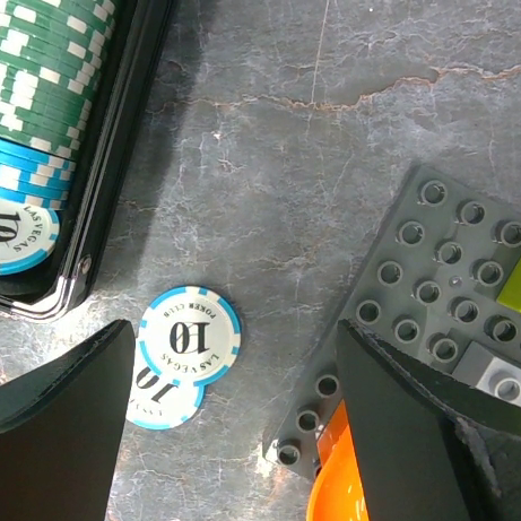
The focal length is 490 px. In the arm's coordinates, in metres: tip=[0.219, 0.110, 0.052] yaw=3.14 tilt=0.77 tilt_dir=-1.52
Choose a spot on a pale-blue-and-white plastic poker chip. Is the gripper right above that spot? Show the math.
Pale-blue-and-white plastic poker chip: pixel (190, 328)
Where the gripper would land: (242, 303)
Gap right in the picture ≈ -0.021 m
Gap up in the picture ≈ -0.009 m
Picture right, in the arm's axes = (cos(yaw), sin(yaw)) = (cos(3.14), sin(3.14)) = (-1.000, 0.002)
Picture up, in the arm's axes = (-sin(yaw), cos(yaw)) = (-0.002, -1.000)
Move = gap right × picture right + gap up × picture up = -0.021 × (-1.000, 0.002) + (-0.009) × (-0.002, -1.000) = (0.021, 0.009) m
Target = tip + move = (0.219, 0.110) + (0.021, 0.009) = (0.240, 0.119) m
Length of the move = √(0.021² + 0.009²) = 0.023 m
Lined up (within 0.02 m)? 0.023 ≥ 0.02, so no
